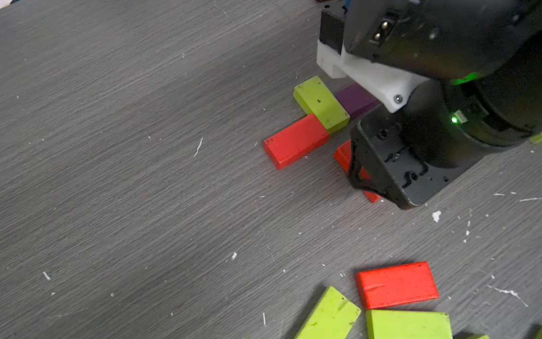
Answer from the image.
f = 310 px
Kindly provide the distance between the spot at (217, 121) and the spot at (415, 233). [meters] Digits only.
0.221

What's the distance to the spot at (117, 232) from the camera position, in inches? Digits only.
10.9

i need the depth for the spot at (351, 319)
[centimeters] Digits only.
24.5

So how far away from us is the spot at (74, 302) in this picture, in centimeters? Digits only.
24.6

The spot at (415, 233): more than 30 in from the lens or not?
No.

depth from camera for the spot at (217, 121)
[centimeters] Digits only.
34.0

